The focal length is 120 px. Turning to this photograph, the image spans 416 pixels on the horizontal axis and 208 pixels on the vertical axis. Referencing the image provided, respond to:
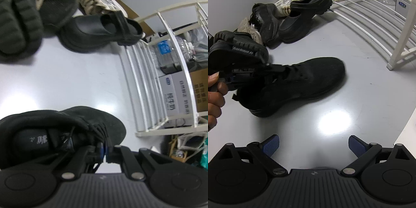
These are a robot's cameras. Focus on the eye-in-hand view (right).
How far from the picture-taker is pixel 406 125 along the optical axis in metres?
0.22

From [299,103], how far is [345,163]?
0.624ft

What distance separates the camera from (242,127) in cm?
35.5

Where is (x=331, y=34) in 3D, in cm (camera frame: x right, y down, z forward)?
(6.8, -25.3, 37.2)

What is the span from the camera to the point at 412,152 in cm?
19.0

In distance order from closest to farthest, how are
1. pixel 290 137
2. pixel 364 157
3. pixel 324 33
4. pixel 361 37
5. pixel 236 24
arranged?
pixel 364 157 → pixel 290 137 → pixel 361 37 → pixel 324 33 → pixel 236 24

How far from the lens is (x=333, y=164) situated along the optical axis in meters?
0.25

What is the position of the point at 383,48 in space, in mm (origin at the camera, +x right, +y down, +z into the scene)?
(193, -152, 255)

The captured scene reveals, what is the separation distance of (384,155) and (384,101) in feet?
0.76

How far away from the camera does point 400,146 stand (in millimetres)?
72

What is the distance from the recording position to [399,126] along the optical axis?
22.6 centimetres

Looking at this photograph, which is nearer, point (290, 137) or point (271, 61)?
point (290, 137)

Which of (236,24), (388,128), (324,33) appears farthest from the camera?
(236,24)

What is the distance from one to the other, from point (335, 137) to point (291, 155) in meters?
0.12

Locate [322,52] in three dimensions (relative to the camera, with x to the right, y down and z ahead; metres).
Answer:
(0.032, -0.162, 0.353)

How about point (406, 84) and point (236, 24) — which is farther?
point (236, 24)

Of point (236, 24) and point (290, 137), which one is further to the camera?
point (236, 24)

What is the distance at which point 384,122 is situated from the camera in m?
0.24

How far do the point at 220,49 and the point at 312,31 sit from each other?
37.9 centimetres

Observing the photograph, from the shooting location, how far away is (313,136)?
11.04 inches

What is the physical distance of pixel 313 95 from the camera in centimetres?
28.1

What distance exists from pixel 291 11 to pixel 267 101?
352 mm

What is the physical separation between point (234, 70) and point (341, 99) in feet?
0.79
